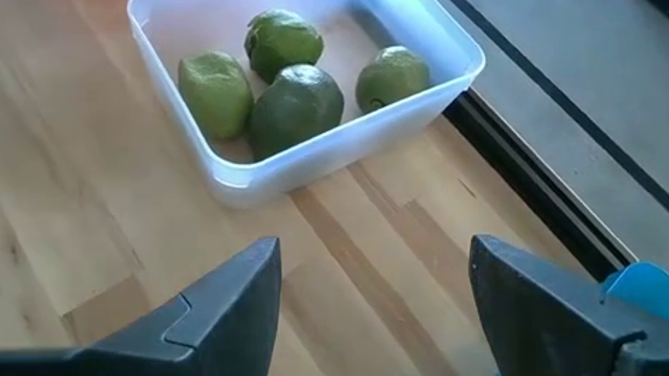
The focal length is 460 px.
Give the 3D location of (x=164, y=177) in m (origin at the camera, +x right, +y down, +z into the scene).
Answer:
(-0.099, -0.006, 0.271)

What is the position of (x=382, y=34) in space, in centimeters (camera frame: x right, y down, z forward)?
(3.7, -11.8, 35.0)

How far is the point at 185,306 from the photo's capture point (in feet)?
0.23

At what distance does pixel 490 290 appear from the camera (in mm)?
94

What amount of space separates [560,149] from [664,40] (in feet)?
3.52

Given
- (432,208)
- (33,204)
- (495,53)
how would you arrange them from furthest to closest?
(495,53) > (432,208) > (33,204)

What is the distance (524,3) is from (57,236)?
7.057ft

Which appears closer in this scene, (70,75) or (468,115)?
(70,75)

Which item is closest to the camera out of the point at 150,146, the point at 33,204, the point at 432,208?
the point at 33,204

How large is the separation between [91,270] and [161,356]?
21.1 centimetres

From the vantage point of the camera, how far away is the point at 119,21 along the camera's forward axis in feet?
1.04

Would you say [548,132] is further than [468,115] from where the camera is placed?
Yes

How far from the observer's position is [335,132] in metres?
0.23

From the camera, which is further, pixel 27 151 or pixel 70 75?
pixel 70 75

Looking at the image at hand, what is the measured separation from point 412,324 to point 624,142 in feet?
5.88

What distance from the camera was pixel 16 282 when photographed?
227mm

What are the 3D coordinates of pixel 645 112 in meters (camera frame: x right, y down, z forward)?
(1.253, -0.304, 1.813)

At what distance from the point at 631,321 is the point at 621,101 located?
2100mm

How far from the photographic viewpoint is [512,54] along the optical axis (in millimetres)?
1781

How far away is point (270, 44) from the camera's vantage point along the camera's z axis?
290mm

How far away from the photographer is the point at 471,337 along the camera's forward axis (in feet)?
0.88

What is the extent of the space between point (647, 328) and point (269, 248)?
66 millimetres

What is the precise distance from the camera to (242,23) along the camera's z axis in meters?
0.30
